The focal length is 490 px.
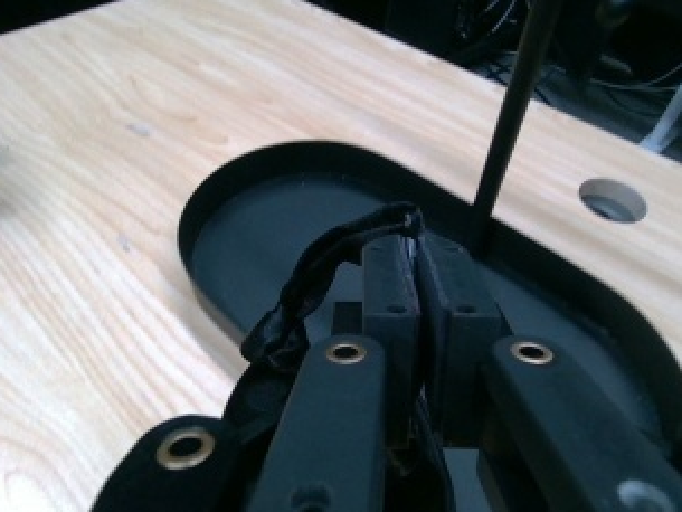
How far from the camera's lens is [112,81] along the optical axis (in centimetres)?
44.5

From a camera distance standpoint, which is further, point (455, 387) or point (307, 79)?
point (307, 79)

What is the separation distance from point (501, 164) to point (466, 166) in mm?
144

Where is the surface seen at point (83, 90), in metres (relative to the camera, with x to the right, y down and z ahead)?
(-0.222, -0.144, 0.435)

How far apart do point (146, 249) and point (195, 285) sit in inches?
2.94

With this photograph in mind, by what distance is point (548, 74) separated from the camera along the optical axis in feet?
5.590

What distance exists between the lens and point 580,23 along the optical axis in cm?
147.9

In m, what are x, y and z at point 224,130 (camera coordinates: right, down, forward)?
(-0.093, -0.101, 0.398)

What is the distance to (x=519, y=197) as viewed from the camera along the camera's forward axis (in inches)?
13.71

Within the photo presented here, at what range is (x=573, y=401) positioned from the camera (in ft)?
0.192

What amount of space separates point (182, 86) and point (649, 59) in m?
1.771

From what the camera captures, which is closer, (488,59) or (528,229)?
(528,229)

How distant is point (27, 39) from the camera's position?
1.622 feet

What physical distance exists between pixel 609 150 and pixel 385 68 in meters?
0.219

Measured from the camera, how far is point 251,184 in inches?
13.59

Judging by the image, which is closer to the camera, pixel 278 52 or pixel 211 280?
pixel 211 280

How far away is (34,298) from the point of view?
0.287 meters

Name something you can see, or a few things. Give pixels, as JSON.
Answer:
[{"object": "black cord-like strap", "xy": [316, 278]}]
